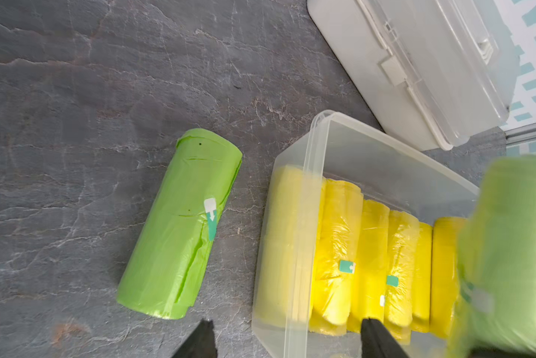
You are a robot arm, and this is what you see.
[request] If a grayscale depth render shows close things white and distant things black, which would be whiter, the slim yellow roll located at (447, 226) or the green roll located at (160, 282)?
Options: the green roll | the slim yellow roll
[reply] the green roll
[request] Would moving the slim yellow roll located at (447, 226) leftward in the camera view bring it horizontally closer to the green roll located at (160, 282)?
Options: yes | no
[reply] yes
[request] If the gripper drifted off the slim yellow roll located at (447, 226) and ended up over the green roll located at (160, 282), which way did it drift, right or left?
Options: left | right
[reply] left
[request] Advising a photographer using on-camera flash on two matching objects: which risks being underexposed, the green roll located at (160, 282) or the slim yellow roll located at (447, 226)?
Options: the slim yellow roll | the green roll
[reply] the slim yellow roll
